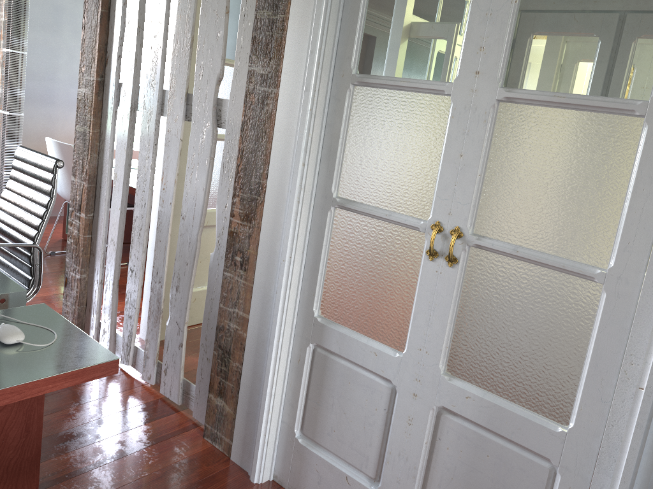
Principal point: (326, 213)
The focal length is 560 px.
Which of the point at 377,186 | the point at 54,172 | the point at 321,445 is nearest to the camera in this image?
the point at 377,186

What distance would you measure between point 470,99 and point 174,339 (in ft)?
5.57

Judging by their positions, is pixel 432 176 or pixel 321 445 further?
pixel 321 445

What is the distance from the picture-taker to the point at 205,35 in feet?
7.59

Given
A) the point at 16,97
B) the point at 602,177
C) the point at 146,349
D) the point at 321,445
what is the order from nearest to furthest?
the point at 602,177 → the point at 321,445 → the point at 146,349 → the point at 16,97

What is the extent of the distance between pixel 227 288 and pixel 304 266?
0.39 metres

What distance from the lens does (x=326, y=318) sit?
198 cm

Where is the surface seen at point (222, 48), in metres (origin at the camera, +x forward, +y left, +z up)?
(2.25, 0.42, 0.66)

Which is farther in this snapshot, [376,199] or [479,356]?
[376,199]

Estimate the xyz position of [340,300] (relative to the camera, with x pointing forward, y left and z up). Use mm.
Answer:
(1935, -47, -302)

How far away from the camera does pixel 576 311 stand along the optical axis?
144cm

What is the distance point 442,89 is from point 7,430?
159cm

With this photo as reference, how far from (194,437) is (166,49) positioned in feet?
5.52

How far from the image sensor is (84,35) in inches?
112

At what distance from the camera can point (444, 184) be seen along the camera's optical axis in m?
1.65

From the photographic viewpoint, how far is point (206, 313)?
93.8 inches

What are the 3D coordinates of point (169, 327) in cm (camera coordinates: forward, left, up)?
(256, 71, -52)

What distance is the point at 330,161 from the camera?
1917mm

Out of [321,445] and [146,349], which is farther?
[146,349]

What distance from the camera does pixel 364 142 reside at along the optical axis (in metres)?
1.84

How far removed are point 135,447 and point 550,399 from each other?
1.59m

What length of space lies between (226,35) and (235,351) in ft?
4.09

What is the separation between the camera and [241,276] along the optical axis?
2.16 meters
